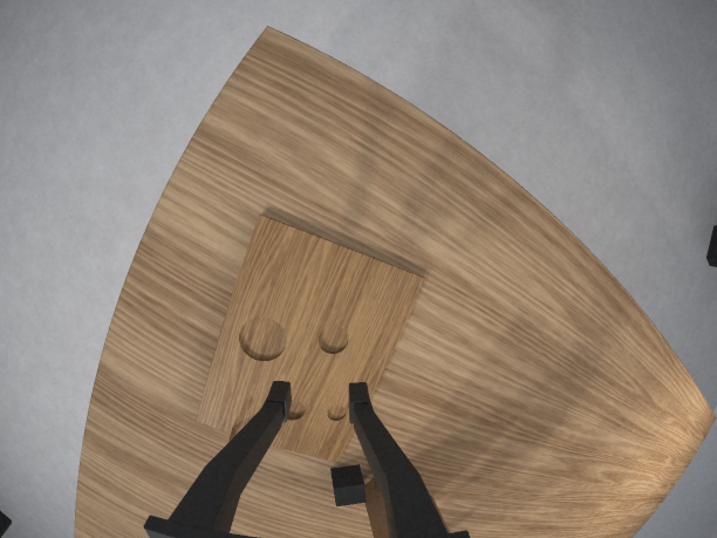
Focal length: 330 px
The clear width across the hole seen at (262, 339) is 3.8 centimetres.
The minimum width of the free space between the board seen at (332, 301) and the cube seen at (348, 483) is 1.5 centimetres.
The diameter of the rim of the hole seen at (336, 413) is 1.7 centimetres.
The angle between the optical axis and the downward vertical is 14°.
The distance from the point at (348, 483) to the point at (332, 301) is 17.8 centimetres.
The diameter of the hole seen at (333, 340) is 2.4 centimetres.
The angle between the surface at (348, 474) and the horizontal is 90°.
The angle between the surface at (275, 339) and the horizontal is 0°.
